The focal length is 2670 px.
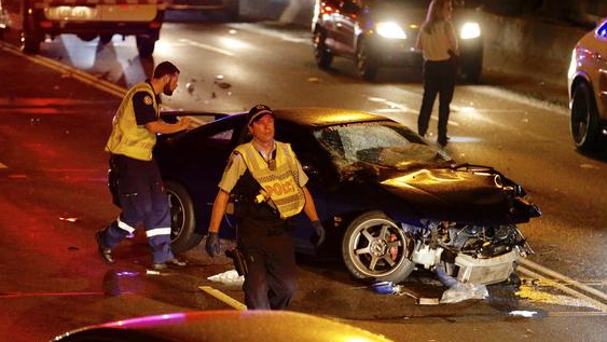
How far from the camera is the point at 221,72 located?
4437 cm

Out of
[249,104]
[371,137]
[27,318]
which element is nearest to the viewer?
[27,318]

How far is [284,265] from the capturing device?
1534cm

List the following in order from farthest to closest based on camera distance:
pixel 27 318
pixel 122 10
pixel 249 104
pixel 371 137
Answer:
pixel 122 10 → pixel 249 104 → pixel 371 137 → pixel 27 318

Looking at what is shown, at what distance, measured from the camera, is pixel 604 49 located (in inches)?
1232

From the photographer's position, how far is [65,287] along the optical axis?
61.8ft

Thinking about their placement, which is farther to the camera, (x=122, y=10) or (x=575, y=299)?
(x=122, y=10)

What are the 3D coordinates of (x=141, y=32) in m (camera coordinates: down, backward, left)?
(-2.37, -45.79, 2.77)

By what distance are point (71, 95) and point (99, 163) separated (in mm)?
10017

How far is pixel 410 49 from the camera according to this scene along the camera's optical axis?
142 ft

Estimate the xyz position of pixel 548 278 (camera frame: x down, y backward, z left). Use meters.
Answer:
(0.82, -20.39, -1.87)

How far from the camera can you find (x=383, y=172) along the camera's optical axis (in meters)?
20.0

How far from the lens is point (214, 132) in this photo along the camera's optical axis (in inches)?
846

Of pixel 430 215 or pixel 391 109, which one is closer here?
pixel 430 215

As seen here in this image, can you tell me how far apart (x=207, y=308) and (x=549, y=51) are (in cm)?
3034

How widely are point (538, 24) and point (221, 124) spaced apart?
2795cm

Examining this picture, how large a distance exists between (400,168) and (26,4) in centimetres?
2569

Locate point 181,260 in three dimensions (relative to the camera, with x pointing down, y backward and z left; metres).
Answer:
(0.69, -20.73, 0.95)

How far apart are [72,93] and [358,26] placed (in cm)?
688

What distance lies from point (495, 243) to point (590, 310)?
0.96 meters

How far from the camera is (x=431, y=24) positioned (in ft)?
105

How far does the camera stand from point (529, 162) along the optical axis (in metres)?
30.7
